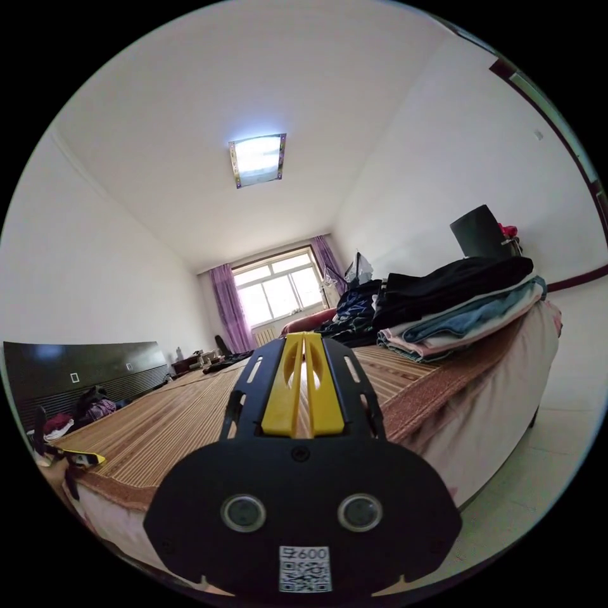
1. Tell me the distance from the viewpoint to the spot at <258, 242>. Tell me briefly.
About 21.7 feet from the camera.
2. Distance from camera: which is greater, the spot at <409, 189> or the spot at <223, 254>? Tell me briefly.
The spot at <223, 254> is farther.
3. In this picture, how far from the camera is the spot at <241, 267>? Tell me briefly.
23.9 feet from the camera.
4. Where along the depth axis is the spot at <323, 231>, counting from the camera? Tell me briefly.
24.7 feet, roughly.
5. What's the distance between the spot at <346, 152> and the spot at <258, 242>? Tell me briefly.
Best guess: 14.7 feet.
